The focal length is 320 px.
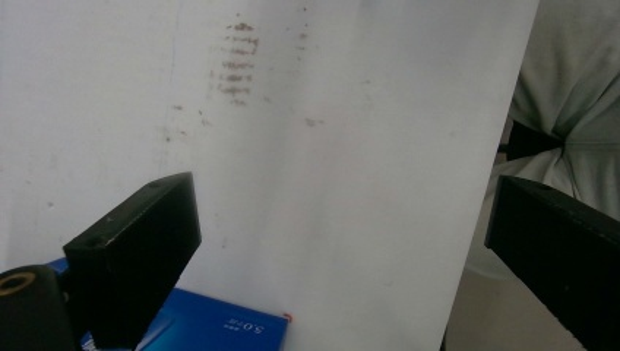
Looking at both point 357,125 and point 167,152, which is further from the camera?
point 167,152

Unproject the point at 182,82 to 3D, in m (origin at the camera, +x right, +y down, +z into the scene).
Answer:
(-0.119, -0.087, 0.294)

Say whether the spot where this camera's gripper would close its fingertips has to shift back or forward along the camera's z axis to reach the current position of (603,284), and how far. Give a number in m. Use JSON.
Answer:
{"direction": "back", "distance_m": 0.051}

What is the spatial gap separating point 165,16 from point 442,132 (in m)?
0.270

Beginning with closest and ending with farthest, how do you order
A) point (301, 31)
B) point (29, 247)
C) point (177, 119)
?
1. point (301, 31)
2. point (177, 119)
3. point (29, 247)

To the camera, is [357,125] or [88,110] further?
[88,110]

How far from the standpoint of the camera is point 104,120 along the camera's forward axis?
0.307 meters

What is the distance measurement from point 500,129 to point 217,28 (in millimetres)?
264

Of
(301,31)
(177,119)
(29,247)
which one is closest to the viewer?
(301,31)

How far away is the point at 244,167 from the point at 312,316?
157 millimetres

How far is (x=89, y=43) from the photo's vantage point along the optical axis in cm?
30.0

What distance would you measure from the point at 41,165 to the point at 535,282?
0.411m

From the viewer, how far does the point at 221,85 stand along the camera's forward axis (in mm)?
290

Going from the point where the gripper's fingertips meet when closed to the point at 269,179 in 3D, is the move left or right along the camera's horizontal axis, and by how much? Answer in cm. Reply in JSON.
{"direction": "left", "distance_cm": 4.7}

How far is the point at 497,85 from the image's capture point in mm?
265

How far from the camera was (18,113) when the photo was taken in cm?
31.7

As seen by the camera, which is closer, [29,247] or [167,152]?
[167,152]

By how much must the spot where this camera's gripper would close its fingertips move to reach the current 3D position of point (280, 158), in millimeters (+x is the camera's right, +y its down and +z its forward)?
(-37, -23, 179)

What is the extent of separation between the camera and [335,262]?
0.297m

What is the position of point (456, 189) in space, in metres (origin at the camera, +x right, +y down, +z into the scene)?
(0.129, 0.012, 0.279)

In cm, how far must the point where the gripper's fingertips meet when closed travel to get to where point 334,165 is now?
17.5

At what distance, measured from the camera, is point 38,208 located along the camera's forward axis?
1.072 feet

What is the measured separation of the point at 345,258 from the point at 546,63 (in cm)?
33.8

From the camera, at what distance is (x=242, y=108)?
0.291 m

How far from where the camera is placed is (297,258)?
0.986 feet

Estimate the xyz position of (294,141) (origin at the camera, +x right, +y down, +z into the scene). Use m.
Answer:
(-0.014, -0.032, 0.289)

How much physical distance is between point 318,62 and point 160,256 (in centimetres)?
23.8
